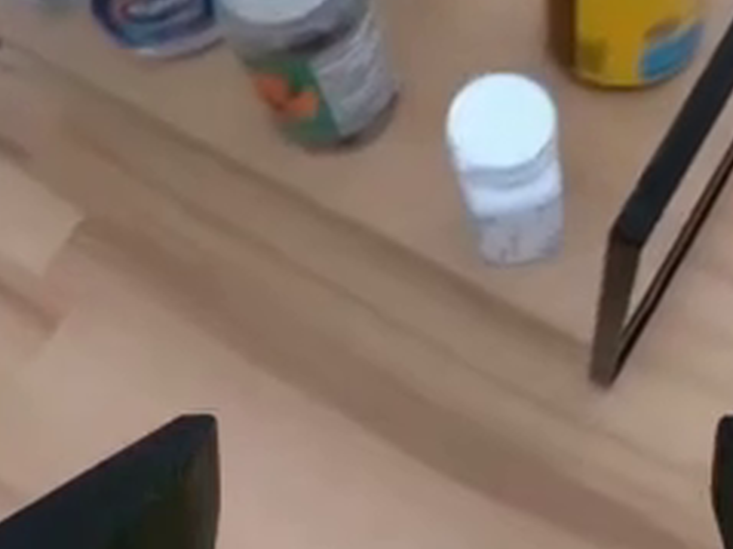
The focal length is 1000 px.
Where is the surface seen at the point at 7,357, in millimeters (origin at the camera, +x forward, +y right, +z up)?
(515, -184, -43)

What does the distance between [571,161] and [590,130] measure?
17 mm

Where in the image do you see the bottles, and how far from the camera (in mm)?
[277, 1], 367 mm

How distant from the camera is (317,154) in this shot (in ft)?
1.542

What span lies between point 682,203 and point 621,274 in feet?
0.393

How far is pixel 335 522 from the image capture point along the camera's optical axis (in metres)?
0.453

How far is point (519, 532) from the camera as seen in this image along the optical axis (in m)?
0.437

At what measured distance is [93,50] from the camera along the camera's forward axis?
0.517 m

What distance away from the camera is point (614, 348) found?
38.5 cm

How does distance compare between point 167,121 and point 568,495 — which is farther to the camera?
point 167,121

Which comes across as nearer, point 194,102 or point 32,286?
point 194,102

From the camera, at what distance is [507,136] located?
0.359 meters

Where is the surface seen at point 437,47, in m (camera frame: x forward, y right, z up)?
(0.478, 0.034, 0.108)

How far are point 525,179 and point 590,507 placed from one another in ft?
0.522

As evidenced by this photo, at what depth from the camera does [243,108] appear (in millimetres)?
488

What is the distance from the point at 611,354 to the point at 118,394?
9.59 inches

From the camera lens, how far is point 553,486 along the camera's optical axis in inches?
17.36

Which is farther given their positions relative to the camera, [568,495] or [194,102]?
[194,102]
